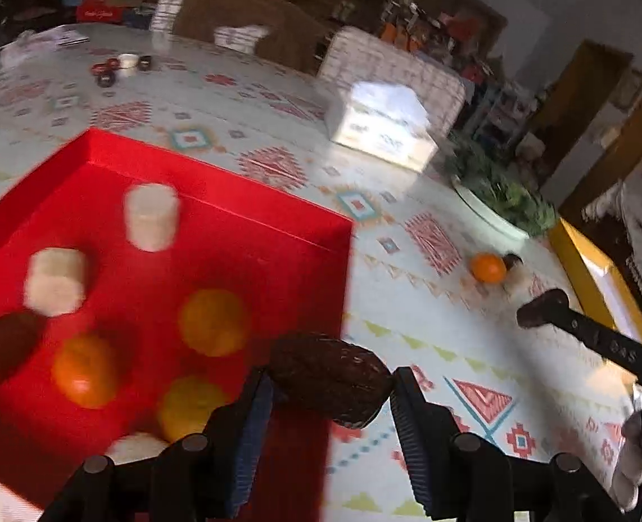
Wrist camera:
Of the two, the spot at (565, 95) and the spot at (326, 326), which one is farther back?
=> Comparing the spot at (326, 326) and the spot at (565, 95), the more distant object is the spot at (565, 95).
Of the two, the spot at (252, 7) and the spot at (460, 65), which one is farther back?
=> Comparing the spot at (460, 65) and the spot at (252, 7), the more distant object is the spot at (460, 65).
Of the two, the spot at (117, 112) and the spot at (272, 4), which one is farther back?
=> Comparing the spot at (272, 4) and the spot at (117, 112), the more distant object is the spot at (272, 4).
Find the depth of the spot at (529, 74). A rough figure will do.
=> Along the camera's viewing axis, the spot at (529, 74) is 3.19 m out.
how far apart the spot at (460, 65) and the spot at (272, 4)
A rough figure will do.
=> The spot at (460, 65) and the spot at (272, 4) sit about 2.35 m from each other.
Straight-line distance, the spot at (252, 7) to the spot at (565, 95)? A rough figure will do.
=> The straight-line distance between the spot at (252, 7) and the spot at (565, 95) is 3.73 m.
